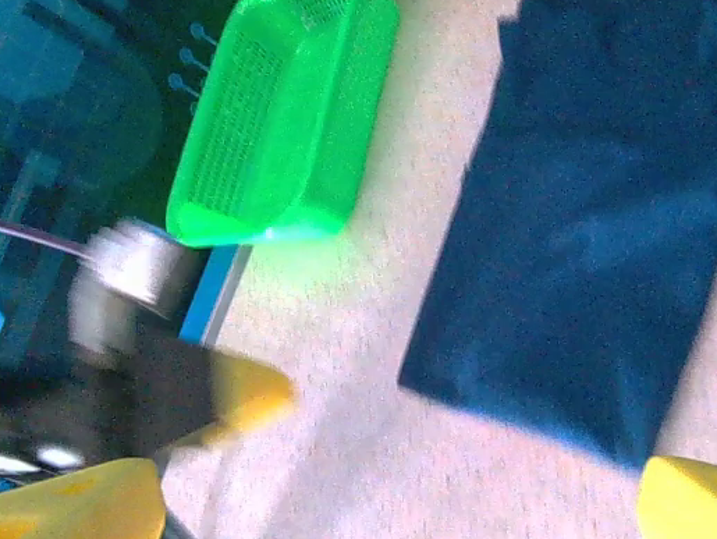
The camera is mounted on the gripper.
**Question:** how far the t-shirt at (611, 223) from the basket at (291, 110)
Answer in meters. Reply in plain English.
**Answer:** That's roughly 0.488 metres.

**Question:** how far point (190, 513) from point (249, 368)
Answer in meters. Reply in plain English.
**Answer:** That's roughly 0.453 metres.

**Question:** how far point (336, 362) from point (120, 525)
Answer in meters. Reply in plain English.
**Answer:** That's roughly 0.460 metres.

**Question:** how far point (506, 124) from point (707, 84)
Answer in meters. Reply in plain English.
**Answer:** That's roughly 0.158 metres.

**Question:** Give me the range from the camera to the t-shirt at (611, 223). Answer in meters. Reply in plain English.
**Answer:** 0.381 metres or so.

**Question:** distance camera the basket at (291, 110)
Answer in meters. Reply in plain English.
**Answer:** I'd say 0.744 metres.

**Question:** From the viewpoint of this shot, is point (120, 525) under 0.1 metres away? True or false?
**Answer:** true

